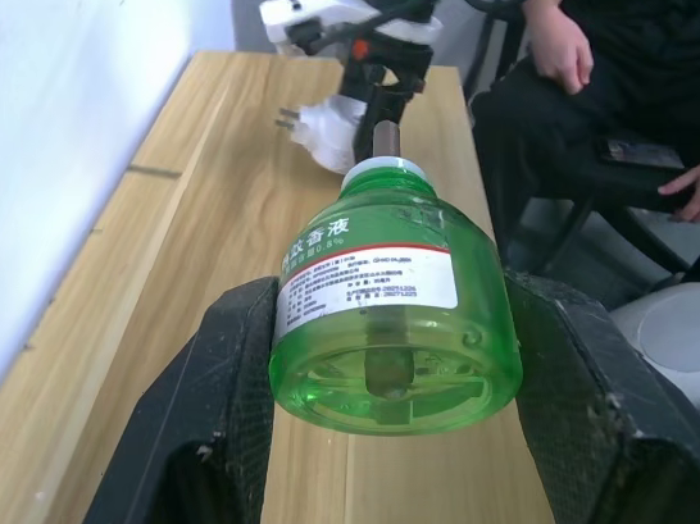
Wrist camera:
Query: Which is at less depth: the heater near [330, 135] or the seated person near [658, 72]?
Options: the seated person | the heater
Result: the heater
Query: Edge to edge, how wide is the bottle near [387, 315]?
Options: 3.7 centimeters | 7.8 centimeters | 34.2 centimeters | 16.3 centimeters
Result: 3.7 centimeters
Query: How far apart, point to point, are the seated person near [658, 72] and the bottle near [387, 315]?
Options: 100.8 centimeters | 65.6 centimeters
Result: 100.8 centimeters
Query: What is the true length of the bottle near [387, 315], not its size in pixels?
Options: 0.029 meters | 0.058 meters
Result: 0.058 meters
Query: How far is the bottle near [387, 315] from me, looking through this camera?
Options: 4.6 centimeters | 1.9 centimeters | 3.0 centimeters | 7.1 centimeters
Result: 7.1 centimeters
